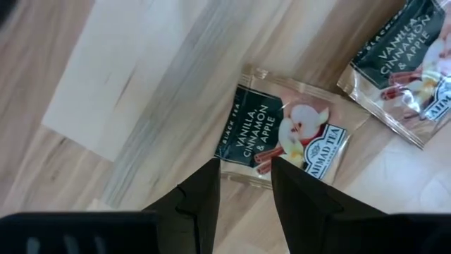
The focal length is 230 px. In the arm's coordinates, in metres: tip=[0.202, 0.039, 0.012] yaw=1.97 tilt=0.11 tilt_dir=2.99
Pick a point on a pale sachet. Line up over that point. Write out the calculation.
Pale sachet: pixel (282, 134)
Where the gripper would land: (242, 151)
Error right in the picture ≈ 0.023 m
Error up in the picture ≈ 0.010 m
Picture right, in the arm's axes = (cos(yaw), sin(yaw)) = (cos(1.97), sin(1.97)) = (-0.389, 0.921)
Picture up, in the arm's axes = (-sin(yaw), cos(yaw)) = (-0.921, -0.389)
Move = error right × picture right + error up × picture up = 0.023 × (-0.389, 0.921) + 0.010 × (-0.921, -0.389) = (-0.018, 0.017) m
Goal = tip + move = (0.202, 0.039) + (-0.018, 0.017) = (0.184, 0.056) m
Distance to move = √((-0.018)² + 0.017²) = 0.025 m
Lined up to begin with (within 0.02 m)? 0.025 ≥ 0.02, so no
